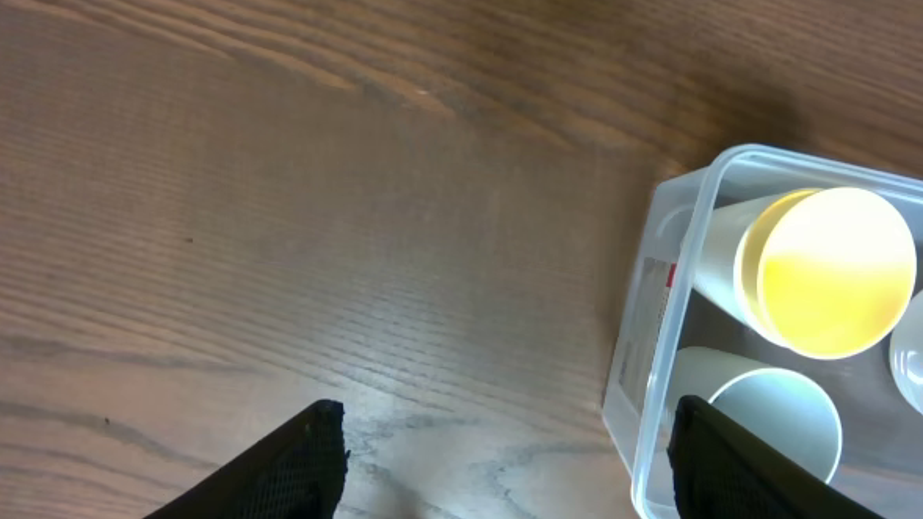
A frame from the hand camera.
<question>How should the TCP move, along its own three axes, to reach the container located at (898,453)? Report lengths in mm.</question>
<answer>right by 279 millimetres, down by 213 millimetres and forward by 181 millimetres</answer>
